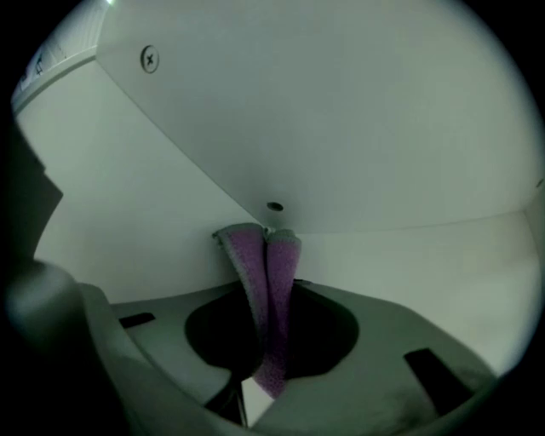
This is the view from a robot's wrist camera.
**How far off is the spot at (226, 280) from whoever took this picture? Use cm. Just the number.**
10.1

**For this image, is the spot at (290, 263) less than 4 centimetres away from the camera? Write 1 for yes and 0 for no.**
0

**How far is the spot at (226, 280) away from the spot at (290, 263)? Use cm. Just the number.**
5.9

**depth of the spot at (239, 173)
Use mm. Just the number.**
90

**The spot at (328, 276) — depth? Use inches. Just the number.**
4.2

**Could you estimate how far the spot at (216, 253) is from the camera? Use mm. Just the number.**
97

